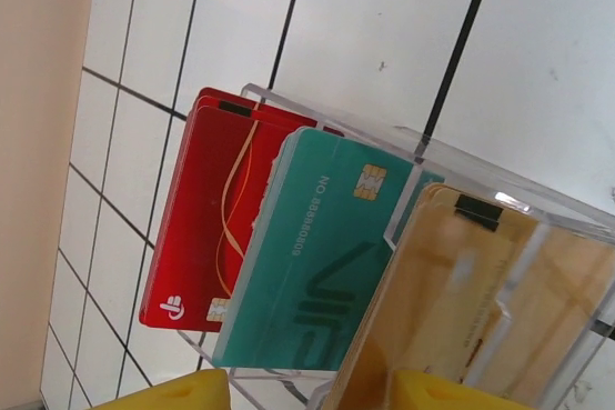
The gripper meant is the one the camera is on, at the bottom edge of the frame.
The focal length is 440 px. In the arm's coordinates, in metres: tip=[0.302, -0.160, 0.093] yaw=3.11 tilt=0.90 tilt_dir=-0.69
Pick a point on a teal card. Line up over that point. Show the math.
Teal card: at (305, 250)
Going straight down, the gripper lands at: (479, 333)
Error right in the image ≈ -0.029 m
Error up in the image ≈ 0.029 m
Image right, in the arm's axes = (cos(yaw), sin(yaw)) = (cos(3.11), sin(3.11)) = (-1.000, 0.032)
Image up, in the arm's axes = (-sin(yaw), cos(yaw)) = (-0.032, -1.000)
Move = error right × image right + error up × image up = -0.029 × (-1.000, 0.032) + 0.029 × (-0.032, -1.000) = (0.028, -0.030) m
Target = tip + move = (0.302, -0.160) + (0.028, -0.030) = (0.330, -0.190) m
Length of the move = √(0.028² + (-0.030)²) = 0.041 m
Lined up before moving (within 0.02 m)? 0.041 ≥ 0.02, so no
